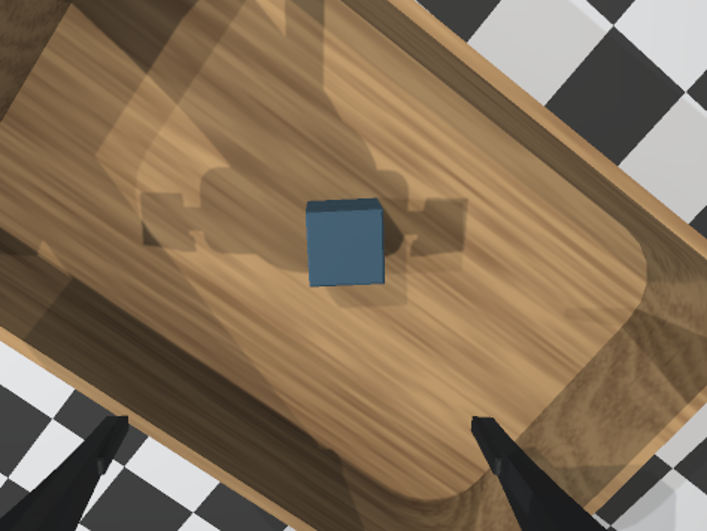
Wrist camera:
Give the sideways, vertical and forward/back distances from the fingertips to the bin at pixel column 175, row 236.

62 millimeters to the left, 24 millimeters up and 137 millimeters forward.

Teleop check — nudging the hand 200 millimeters forward, would it still be short of the block? Yes or no?

no

Which way is point column 124, row 333, left or right of the gripper jaws?

Left, as far as I can tell.

Point column 515, row 32, left or right of the fingertips, and how much?

Just about 97 millimeters to the right.

Should the TCP slide left or right to align with the block?

Easy: right.

How far does the arm still need to advance before the fingertips are even with point column 515, row 32?

Still 134 millimeters.

